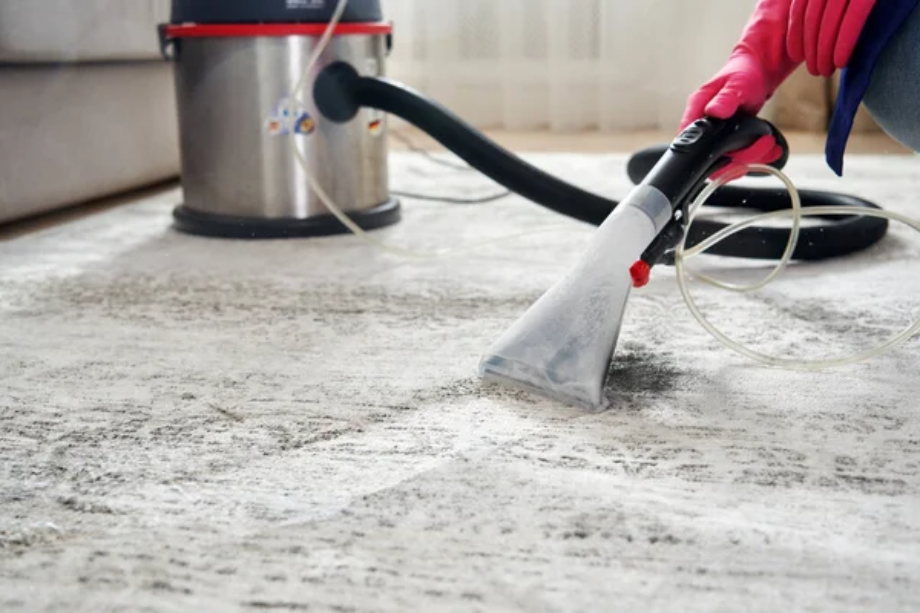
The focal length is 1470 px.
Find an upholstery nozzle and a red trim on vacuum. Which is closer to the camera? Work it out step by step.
Upholstery nozzle: at (580, 311), depth ≈ 148.0 cm
Red trim on vacuum: at (272, 29), depth ≈ 206.8 cm
Comparison: 148.0 < 206.8
Answer: upholstery nozzle
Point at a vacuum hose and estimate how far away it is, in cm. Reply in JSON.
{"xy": [581, 201], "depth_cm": 192.3}
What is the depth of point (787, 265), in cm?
190.9
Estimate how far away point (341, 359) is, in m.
1.588
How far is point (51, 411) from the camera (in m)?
1.468
